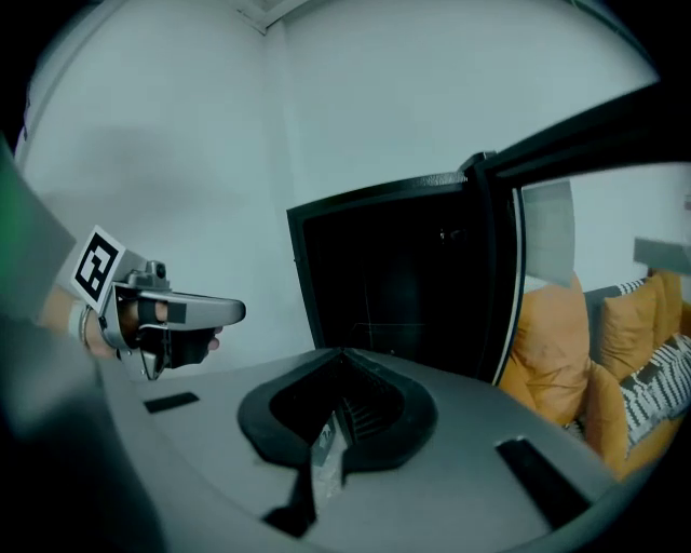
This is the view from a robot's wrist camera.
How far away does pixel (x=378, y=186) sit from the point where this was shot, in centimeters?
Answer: Maybe 24.9 centimeters.
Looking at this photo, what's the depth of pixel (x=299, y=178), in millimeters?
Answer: 636 millimeters from the camera.
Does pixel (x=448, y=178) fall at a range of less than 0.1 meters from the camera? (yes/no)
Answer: no
